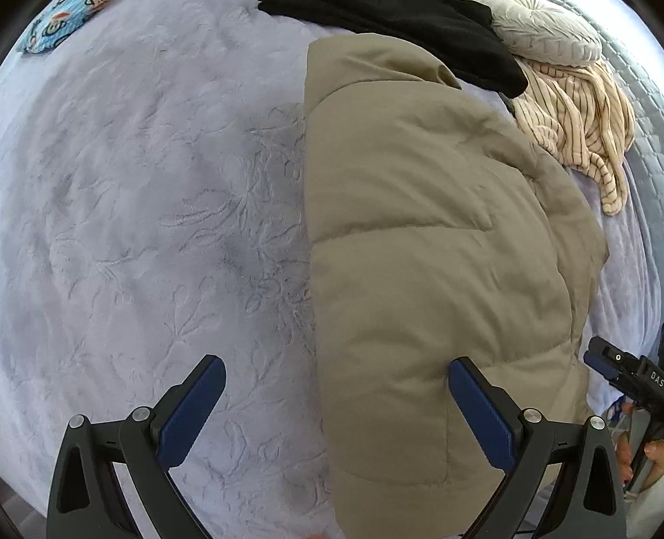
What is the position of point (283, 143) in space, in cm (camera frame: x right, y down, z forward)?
(-4.5, -11.7, 22.7)

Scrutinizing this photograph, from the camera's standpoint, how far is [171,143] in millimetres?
200

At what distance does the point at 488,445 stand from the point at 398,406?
52 millimetres

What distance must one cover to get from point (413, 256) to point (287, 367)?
128 mm

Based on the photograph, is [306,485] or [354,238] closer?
[354,238]

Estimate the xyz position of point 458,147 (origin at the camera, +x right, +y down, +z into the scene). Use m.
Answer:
(0.080, -0.078, 0.142)

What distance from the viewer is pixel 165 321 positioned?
17.4 centimetres

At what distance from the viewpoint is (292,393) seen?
18.6 centimetres

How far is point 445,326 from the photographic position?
11.3 centimetres

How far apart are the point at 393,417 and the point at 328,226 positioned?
0.10 metres

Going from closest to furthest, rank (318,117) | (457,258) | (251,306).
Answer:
(457,258), (318,117), (251,306)

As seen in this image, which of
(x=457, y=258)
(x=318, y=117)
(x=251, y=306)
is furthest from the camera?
(x=251, y=306)

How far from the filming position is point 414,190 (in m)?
0.13

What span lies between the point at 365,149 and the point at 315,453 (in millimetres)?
222

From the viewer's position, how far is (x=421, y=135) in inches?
5.28

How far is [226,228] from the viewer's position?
201 mm

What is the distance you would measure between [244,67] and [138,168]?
16.7 centimetres

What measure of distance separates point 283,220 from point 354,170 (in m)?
0.09

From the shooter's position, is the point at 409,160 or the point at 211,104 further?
the point at 211,104

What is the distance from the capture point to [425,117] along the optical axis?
0.14 metres

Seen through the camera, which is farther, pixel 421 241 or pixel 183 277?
pixel 183 277

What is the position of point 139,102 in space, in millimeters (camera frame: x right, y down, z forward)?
(-222, -196, 201)

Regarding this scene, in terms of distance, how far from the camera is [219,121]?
21.5 cm
